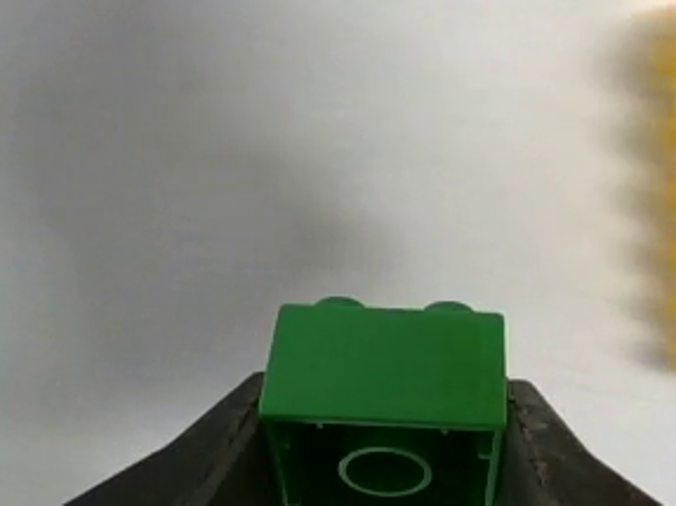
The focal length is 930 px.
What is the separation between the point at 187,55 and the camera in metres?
0.174

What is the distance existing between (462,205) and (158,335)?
0.241 ft

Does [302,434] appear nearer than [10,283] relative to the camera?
Yes

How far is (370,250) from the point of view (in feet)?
0.666

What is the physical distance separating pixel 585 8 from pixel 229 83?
6.9 cm

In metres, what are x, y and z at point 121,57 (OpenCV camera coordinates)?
(-0.039, -0.035, 0.173)

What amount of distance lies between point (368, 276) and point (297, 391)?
0.258ft

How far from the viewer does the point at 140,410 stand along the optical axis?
0.731 ft

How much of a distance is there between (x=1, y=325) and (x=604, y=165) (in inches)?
5.28

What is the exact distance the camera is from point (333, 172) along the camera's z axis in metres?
0.191

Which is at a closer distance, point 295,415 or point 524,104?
point 295,415

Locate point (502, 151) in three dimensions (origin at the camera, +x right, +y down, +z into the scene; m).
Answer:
(0.035, -0.021, 0.192)

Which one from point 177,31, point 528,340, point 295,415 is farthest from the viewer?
point 528,340

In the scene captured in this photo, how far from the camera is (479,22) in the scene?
0.576ft

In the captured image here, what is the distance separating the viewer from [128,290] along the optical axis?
0.665 feet

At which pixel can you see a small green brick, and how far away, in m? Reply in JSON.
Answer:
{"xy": [385, 394], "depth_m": 0.129}

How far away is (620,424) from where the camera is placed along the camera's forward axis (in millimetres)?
244

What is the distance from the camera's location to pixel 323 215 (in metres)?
0.197
